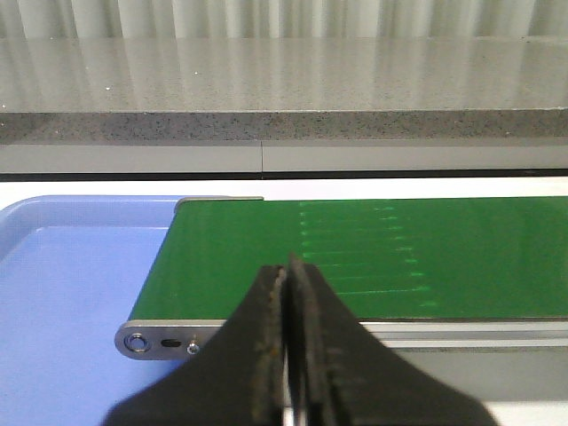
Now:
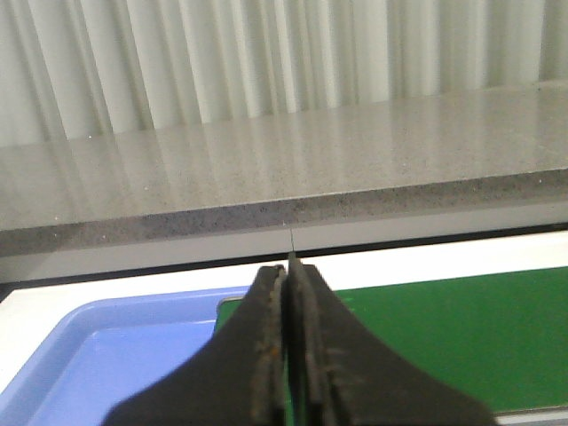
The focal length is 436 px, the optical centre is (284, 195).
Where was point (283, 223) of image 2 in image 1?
[254, 138]
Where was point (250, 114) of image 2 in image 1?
[229, 35]
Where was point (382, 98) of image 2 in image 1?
[370, 35]
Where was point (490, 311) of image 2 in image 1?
[461, 229]
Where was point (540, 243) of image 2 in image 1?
[511, 185]
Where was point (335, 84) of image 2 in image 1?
[322, 12]
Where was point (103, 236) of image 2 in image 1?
[55, 131]
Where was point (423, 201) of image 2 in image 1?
[402, 129]
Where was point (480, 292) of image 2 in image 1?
[452, 212]
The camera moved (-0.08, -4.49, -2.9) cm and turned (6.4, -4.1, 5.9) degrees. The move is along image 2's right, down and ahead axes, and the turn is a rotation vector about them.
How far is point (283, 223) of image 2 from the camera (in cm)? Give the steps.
In image 1: (254, 138)
Lens distortion: small
Without the rotation = (254, 138) rotated by (-6.4, 4.1, -5.9) degrees = (282, 189)
Shift in y = 189 − 223 = -34 px
Pixels from centre = 189 − 195 = -6 px
Depth = (focal length × move down − pixels from centre × move ahead) / shift = (436 × (-4.49) − (-6) × (-2.9)) / (-34) = (-1957.64 − 17.4) / (-34) = -1975.04 / (-34) = 58.1 cm
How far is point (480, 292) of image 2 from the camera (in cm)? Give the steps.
In image 1: (452, 212)
Lens distortion: small
Without the rotation = (452, 212) rotated by (-6.4, 4.1, -5.9) degrees = (494, 243)
Shift in y = 243 − 292 = -49 px
Pixels from centre = 243 − 195 = 48 px
Depth = (focal length × move down − pixels from centre × move ahead) / shift = (436 × (-4.49) − 48 × (-2.9)) / (-49) = (-1957.64 − (-139.2)) / (-49) = -1818.44 / (-49) = 37.1 cm
